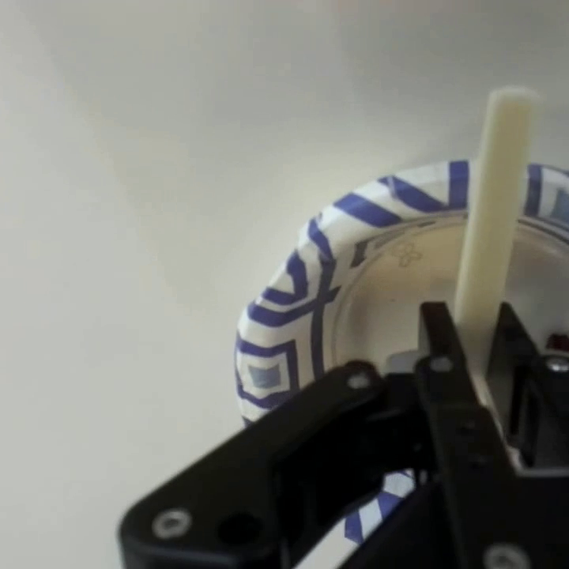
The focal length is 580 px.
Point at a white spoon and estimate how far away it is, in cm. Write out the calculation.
Position in the image: (498, 181)
Endpoints: (475, 354), (510, 87)
Apparent size = √((510 - 475)² + (354 - 87)²) = 269 px
Actual size ≈ 6.9 cm
Depth = focal length × actual size / apparent size = 580 × 6.9 / 269 = 14.9 cm
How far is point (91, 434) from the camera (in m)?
0.252
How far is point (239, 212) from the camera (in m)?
0.200
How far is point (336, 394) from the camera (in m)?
0.115
